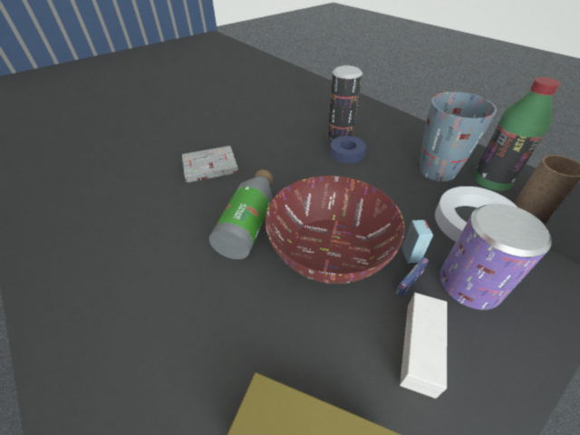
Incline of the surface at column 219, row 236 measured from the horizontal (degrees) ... 90
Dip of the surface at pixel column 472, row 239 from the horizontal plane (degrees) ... 90
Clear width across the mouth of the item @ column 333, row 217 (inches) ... 6.7
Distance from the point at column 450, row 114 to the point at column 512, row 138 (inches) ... 4.0
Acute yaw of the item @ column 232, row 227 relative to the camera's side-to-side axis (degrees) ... 75
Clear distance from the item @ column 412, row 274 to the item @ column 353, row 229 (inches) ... 1.1
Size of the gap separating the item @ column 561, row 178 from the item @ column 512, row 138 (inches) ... 0.9
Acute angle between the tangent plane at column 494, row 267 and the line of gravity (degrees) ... 0
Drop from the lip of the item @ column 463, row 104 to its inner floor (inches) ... 4.8
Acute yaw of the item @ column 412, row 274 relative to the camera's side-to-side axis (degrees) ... 45
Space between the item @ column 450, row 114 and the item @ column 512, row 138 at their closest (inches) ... 0.6
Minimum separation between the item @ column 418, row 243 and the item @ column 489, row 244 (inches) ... 1.0
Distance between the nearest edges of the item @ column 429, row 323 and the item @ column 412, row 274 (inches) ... 0.5
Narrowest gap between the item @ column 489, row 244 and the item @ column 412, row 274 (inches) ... 0.7
